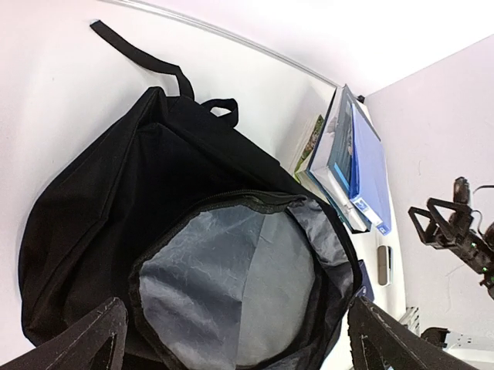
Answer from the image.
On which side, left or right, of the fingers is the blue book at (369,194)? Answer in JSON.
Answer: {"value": "right"}
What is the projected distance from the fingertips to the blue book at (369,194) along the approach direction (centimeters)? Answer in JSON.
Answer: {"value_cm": 30.2}
